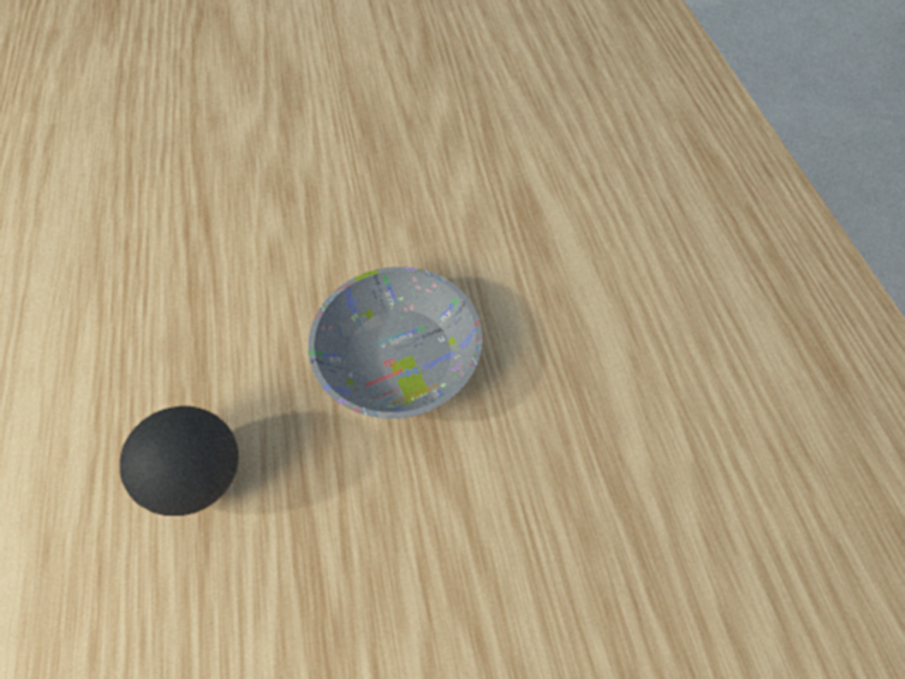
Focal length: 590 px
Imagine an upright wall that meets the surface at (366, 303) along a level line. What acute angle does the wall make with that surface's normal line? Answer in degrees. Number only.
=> 50
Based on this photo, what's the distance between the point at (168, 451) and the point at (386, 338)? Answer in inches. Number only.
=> 5.5
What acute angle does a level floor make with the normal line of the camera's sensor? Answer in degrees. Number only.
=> 61
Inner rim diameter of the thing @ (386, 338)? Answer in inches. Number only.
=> 3.7
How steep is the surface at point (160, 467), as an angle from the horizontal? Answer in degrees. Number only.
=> 25
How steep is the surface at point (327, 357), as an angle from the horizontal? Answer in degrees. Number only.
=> 55
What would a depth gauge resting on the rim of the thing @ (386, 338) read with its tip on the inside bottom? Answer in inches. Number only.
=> 0.8
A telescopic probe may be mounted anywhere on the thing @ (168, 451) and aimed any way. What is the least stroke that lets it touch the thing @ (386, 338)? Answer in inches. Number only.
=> 2.1
